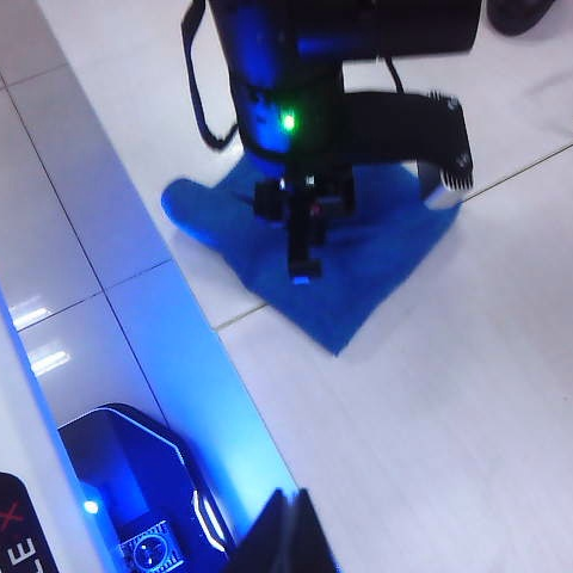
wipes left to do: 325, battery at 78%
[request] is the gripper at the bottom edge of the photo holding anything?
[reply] no, it doesn't look like it's holding anything.
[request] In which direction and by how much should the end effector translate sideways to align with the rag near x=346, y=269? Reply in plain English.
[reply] I'd say 0.8 centimeters right.
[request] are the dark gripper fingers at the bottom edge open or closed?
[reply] closed, or nearly so
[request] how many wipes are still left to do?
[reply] there are 325 wipes left to do.
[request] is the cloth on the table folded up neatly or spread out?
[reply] mostly spread out
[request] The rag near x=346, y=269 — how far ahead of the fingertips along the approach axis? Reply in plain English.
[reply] That'd be 27.3 centimeters.
